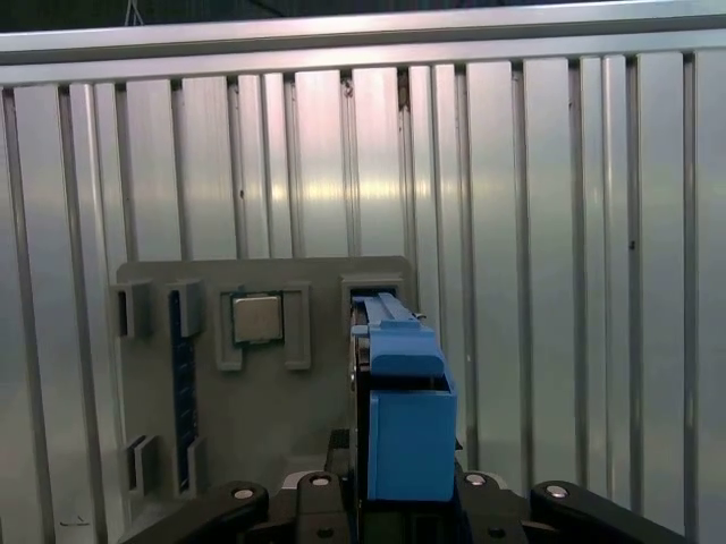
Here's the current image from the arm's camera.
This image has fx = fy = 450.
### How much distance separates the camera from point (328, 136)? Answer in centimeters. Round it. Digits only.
32

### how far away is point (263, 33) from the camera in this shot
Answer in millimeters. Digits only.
312

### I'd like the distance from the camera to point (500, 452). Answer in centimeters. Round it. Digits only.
33

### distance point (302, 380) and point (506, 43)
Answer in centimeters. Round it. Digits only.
28

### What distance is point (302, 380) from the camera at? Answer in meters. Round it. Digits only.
0.32

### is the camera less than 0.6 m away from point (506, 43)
yes

